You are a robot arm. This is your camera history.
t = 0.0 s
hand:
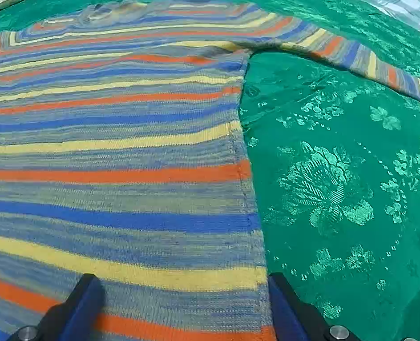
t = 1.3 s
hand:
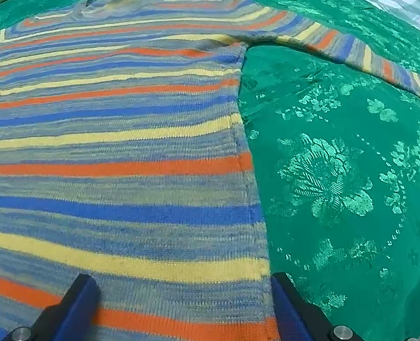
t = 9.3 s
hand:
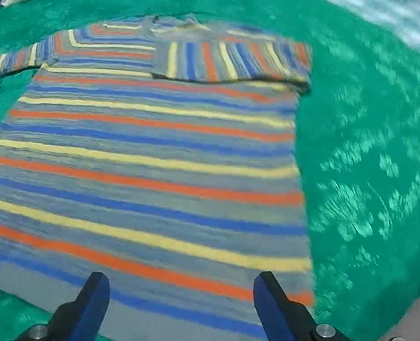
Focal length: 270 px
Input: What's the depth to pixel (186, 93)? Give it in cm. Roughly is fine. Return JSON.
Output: {"result_cm": 31}
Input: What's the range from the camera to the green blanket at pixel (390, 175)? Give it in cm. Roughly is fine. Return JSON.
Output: {"result_cm": 26}
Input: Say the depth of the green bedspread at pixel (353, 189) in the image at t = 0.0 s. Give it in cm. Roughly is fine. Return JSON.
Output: {"result_cm": 15}
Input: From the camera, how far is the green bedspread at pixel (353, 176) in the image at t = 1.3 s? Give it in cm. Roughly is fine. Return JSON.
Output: {"result_cm": 15}
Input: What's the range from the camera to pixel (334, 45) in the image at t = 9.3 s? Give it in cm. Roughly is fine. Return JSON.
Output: {"result_cm": 50}
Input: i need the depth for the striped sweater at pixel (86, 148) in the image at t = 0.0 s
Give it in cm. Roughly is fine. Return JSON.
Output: {"result_cm": 17}
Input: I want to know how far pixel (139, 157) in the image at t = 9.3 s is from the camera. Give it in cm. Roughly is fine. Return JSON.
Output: {"result_cm": 25}
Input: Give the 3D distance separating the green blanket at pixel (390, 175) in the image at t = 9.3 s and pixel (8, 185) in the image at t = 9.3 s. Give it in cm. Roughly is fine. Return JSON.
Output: {"result_cm": 39}
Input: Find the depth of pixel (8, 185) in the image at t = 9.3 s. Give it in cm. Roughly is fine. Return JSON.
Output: {"result_cm": 22}
